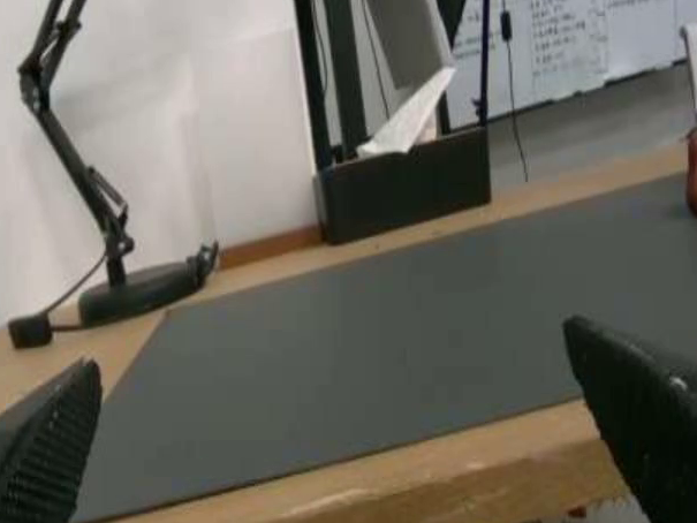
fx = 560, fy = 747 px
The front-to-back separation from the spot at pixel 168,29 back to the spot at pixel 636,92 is 183 cm.
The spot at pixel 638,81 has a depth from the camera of 264 cm.
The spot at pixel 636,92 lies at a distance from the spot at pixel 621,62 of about 14 cm.
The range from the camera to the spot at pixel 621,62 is 258 cm.
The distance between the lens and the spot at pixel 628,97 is 265 cm.
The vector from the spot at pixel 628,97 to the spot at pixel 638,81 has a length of 6 cm.
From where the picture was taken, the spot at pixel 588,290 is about 43 cm away.
